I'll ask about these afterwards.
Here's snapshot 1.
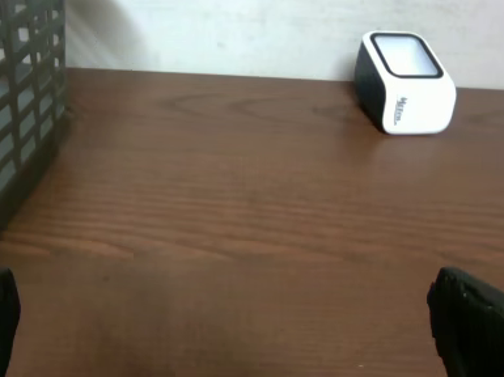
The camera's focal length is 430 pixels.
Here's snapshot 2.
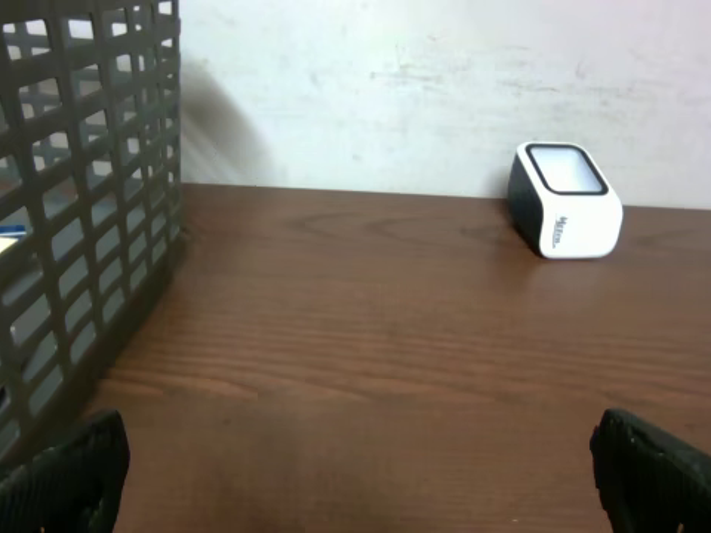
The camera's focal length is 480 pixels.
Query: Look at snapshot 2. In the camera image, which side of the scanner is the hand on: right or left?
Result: left
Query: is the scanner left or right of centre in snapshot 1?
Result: right
